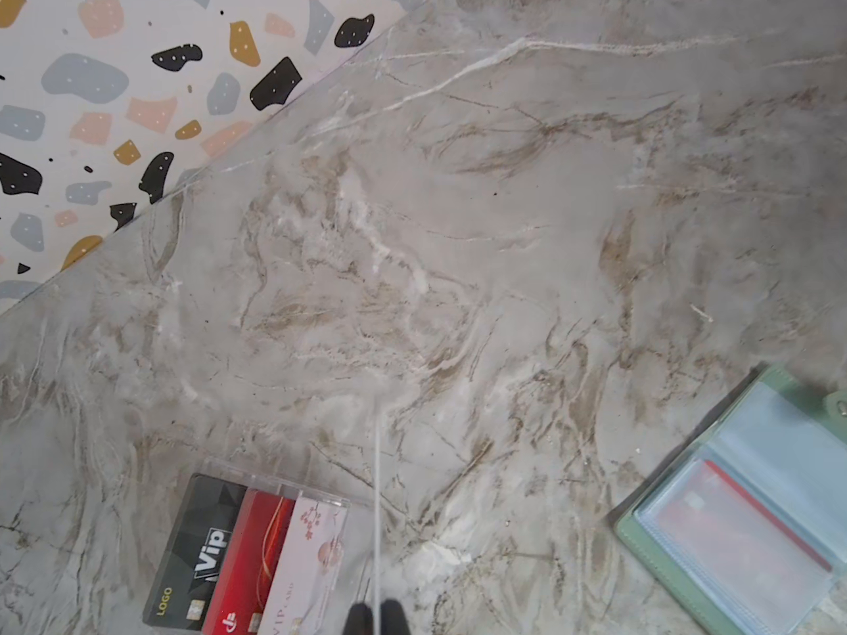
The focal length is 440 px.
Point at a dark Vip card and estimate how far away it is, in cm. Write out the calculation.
Pixel: (191, 565)
Edges: (168, 545), (222, 563)
Size in pixels = sqrt((222 - 168)^2 + (563 - 545)^2) = 57 px
Real size ≈ 3.5 cm
Distance from the camera = focal length * real size / size in pixels = 440 * 3.5 / 57 = 27.0 cm
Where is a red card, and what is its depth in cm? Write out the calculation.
Pixel: (257, 543)
Edges: (224, 561), (273, 576)
Size in pixels = sqrt((273 - 224)^2 + (576 - 561)^2) = 51 px
Real size ≈ 3.3 cm
Distance from the camera = focal length * real size / size in pixels = 440 * 3.3 / 51 = 28.5 cm
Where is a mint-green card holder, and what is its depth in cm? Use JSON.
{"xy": [747, 526], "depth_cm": 27.6}
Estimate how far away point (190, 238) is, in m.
0.424
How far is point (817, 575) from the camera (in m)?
0.265
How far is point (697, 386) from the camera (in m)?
0.315
